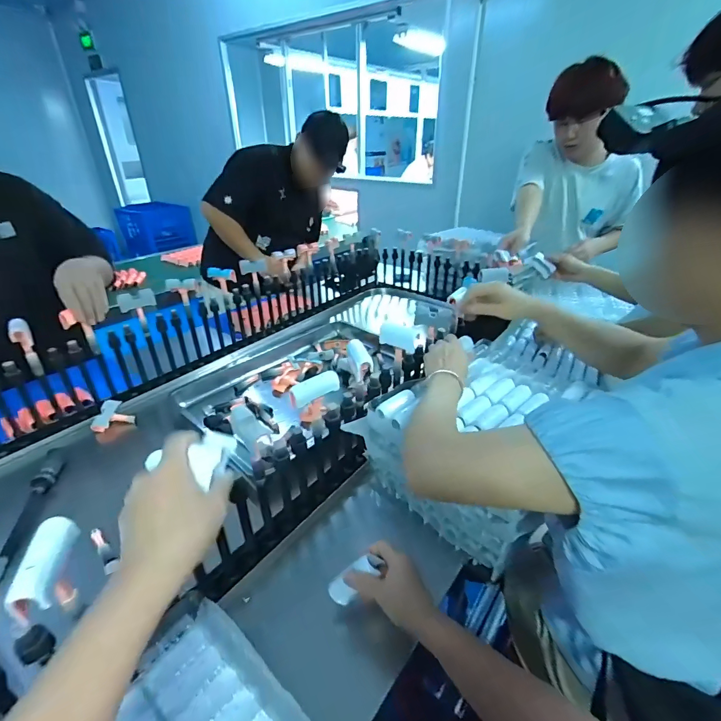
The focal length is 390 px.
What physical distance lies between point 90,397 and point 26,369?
0.14 metres

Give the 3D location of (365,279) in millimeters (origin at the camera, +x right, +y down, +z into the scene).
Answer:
(20, -319, 1526)

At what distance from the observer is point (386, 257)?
154.4 cm

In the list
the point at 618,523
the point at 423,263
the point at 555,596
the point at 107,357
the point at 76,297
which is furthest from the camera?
the point at 423,263

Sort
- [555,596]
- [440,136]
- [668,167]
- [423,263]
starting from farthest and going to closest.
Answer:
[440,136] > [423,263] > [555,596] > [668,167]

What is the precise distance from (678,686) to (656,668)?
1.00 inches

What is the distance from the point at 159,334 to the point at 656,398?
0.99 metres

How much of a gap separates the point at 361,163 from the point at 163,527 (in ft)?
8.51

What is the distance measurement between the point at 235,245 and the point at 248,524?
1147 millimetres

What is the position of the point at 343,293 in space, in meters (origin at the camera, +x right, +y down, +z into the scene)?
(-0.068, -0.263, 1.506)

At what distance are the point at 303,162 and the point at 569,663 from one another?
158.6 centimetres

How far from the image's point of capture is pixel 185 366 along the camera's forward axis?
1042mm

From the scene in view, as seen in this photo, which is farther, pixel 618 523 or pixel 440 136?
pixel 440 136

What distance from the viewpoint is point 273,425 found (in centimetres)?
86.6

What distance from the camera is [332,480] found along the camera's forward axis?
0.69 metres

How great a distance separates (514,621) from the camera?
2.084 ft

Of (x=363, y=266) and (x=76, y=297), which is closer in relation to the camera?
(x=76, y=297)

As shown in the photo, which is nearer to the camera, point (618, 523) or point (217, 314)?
point (618, 523)

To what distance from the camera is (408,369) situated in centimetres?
78.6

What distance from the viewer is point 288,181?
5.160 feet

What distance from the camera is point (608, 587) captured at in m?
0.40

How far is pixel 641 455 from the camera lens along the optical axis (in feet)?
1.07

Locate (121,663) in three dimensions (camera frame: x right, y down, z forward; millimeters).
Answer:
(-152, 194, 246)
